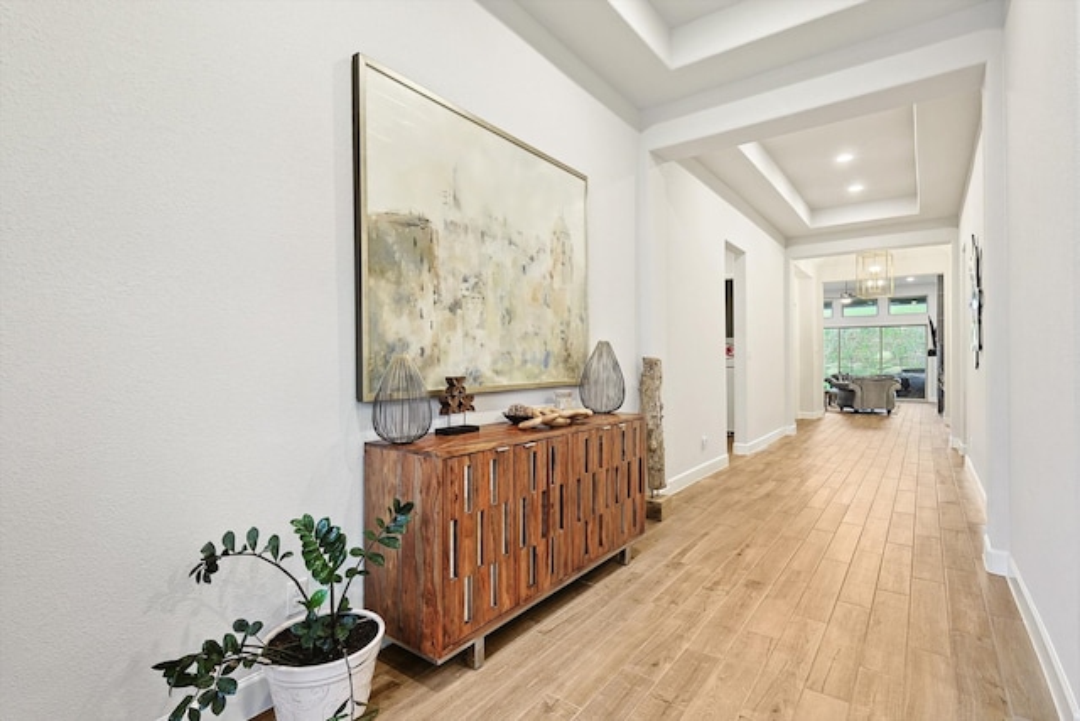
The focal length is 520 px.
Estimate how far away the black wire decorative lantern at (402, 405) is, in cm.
185.0
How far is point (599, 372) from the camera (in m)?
2.81
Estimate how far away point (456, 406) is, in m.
2.09
